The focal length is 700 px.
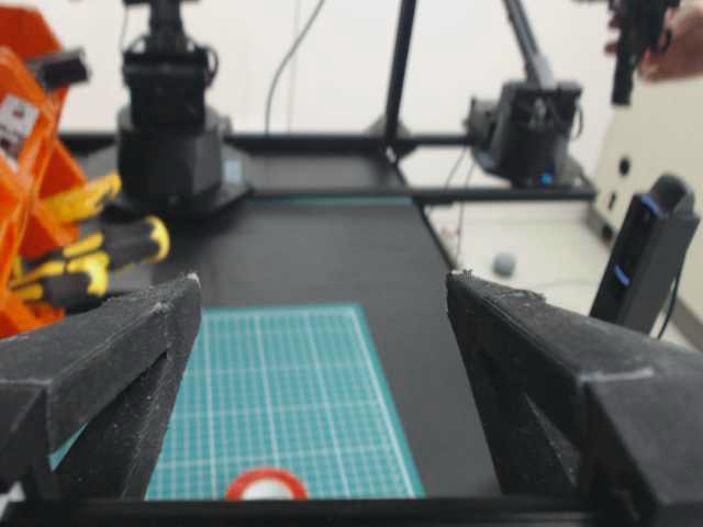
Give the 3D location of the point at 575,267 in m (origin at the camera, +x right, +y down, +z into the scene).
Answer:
(0.768, 0.027, 2.266)

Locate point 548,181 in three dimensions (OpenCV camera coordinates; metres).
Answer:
(0.297, -0.109, 0.986)

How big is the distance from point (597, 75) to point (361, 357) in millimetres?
1860

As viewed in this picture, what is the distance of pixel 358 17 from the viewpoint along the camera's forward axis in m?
1.98

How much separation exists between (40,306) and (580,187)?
2.579 feet

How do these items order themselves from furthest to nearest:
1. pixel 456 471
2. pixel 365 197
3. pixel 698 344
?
pixel 698 344 → pixel 365 197 → pixel 456 471

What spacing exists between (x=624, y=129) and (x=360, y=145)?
1538mm

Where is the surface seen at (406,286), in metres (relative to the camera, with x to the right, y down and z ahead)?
(0.076, 0.030, 0.770)

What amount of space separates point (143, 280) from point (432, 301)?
30.1 cm

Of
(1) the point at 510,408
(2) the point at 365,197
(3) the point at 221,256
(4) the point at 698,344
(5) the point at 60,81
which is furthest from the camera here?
(4) the point at 698,344

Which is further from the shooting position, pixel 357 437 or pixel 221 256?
pixel 221 256

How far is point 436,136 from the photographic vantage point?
3.575 feet

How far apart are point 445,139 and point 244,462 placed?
2.266 ft

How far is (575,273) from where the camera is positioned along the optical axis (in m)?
2.23

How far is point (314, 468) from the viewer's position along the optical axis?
55.0 centimetres

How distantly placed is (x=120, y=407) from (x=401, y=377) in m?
0.53

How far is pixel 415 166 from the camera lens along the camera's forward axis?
2.25 metres

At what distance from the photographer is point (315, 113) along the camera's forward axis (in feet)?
6.97

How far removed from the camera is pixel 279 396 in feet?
2.00

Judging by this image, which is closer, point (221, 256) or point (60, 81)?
point (60, 81)

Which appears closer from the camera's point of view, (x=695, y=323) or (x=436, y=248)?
(x=436, y=248)

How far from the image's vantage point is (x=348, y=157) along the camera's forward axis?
102.1 cm

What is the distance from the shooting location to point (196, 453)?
0.55 metres
